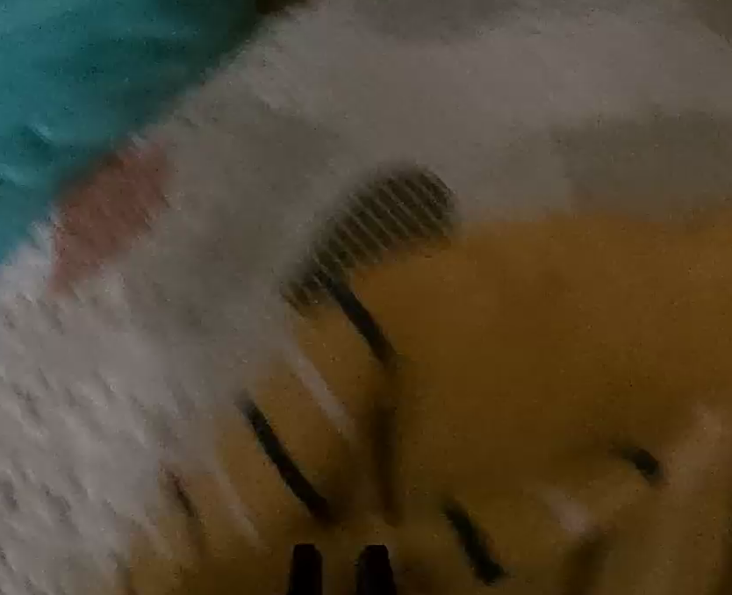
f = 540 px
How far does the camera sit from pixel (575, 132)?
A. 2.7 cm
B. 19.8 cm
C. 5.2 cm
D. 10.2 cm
B. 19.8 cm

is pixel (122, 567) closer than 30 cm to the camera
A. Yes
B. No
A. Yes

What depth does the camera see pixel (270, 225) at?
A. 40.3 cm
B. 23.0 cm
B. 23.0 cm

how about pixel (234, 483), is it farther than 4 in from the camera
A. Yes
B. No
A. Yes

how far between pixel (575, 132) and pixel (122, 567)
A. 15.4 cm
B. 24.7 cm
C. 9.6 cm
B. 24.7 cm

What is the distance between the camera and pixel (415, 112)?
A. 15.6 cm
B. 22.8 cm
B. 22.8 cm

